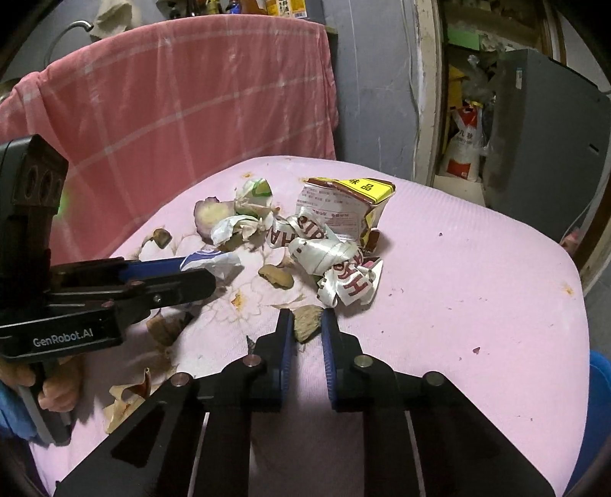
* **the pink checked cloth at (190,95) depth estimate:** 9.1 in
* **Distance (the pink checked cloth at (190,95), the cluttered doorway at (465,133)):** 56.7 in
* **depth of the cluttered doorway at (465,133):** 39.3 in
